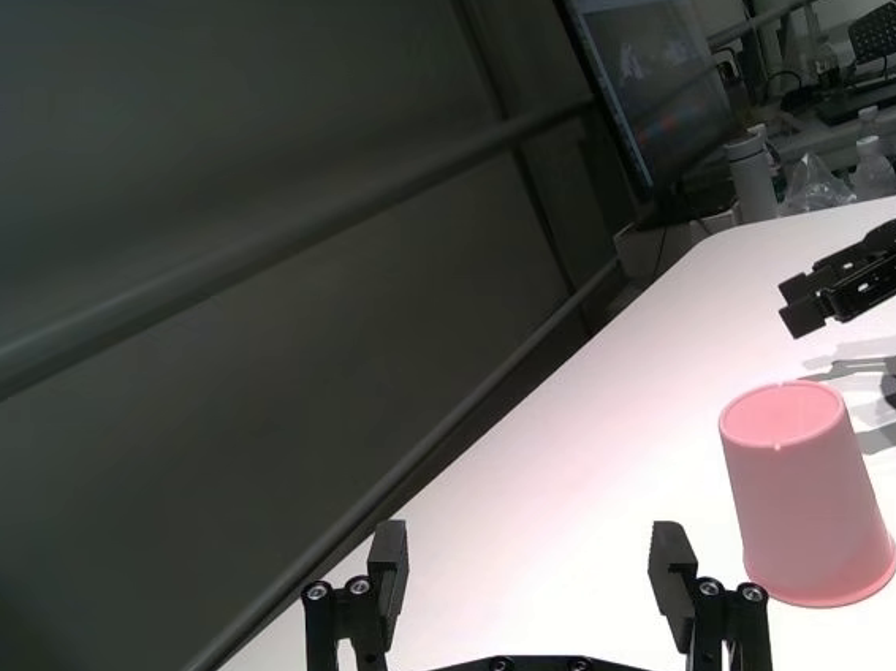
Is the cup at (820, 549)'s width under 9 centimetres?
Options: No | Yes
Yes
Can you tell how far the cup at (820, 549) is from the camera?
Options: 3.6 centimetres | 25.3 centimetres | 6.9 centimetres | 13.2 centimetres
25.3 centimetres
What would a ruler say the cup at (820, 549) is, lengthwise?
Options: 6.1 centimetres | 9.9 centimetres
9.9 centimetres
